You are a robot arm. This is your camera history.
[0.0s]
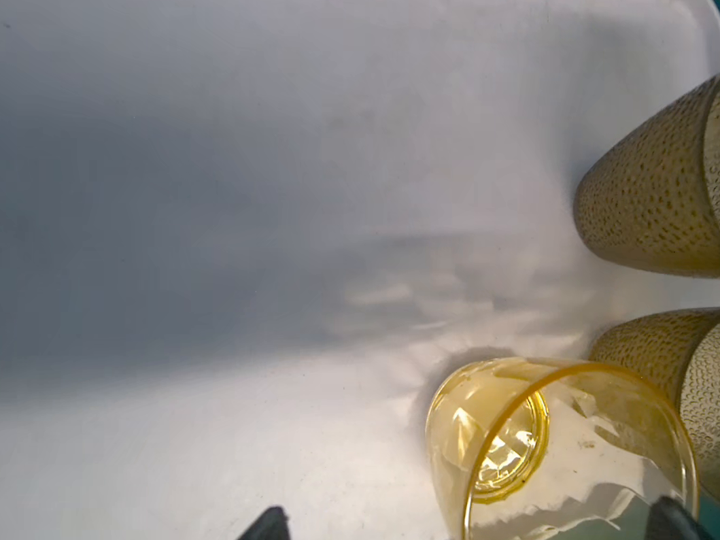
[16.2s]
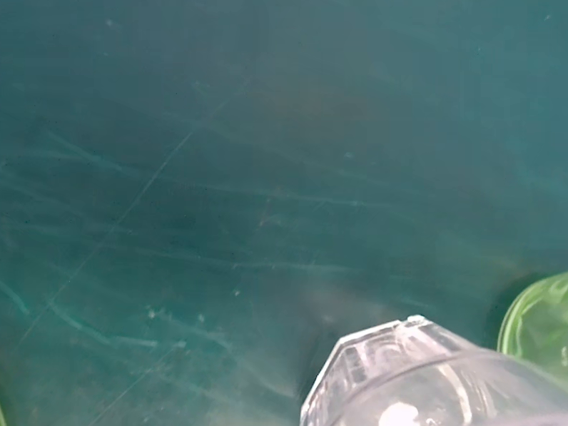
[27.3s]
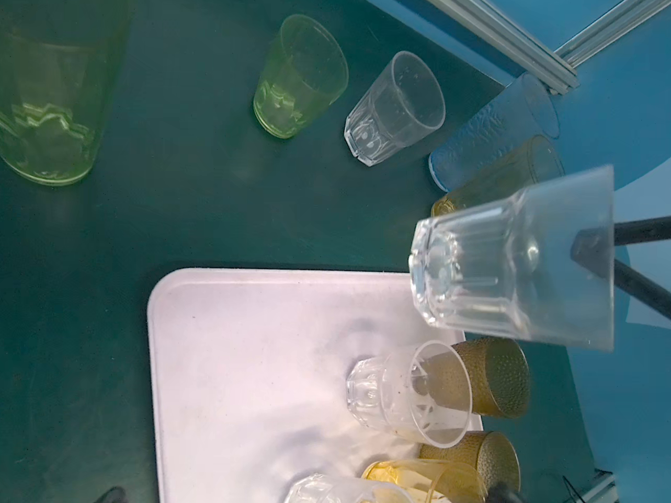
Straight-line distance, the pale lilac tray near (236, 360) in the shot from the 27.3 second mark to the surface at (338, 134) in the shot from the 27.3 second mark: 28 cm.
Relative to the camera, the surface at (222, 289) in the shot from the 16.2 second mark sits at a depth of 15 cm.
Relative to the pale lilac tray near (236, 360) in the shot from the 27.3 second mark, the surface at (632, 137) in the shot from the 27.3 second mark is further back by 38 cm.
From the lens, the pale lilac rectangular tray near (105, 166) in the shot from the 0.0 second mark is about 20 cm away.
